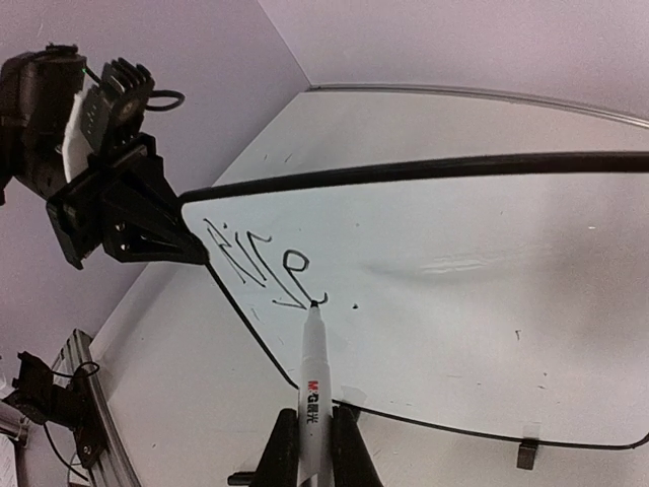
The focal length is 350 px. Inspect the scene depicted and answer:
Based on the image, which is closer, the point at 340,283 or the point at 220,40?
the point at 340,283

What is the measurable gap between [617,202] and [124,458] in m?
0.559

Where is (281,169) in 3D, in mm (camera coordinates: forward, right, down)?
(581, -61, -127)

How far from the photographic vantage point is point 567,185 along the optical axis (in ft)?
0.319

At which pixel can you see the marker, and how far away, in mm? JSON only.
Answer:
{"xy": [311, 365], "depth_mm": 110}

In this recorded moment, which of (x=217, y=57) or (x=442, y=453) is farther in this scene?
(x=217, y=57)

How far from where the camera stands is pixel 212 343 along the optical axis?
1.386ft

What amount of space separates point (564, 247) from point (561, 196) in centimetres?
2.3

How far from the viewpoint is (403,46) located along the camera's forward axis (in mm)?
515

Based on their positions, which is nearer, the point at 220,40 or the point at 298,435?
the point at 298,435

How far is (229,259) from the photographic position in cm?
21.2

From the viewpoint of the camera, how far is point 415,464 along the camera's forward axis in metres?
0.237

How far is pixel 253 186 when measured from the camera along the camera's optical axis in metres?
0.162

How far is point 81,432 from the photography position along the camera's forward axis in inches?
16.14

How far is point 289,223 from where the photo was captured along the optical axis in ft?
0.544

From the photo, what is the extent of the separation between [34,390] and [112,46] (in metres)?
0.564

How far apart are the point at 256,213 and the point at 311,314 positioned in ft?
0.205

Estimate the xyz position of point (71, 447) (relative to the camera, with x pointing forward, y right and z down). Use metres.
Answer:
(0.419, -0.415, 0.342)
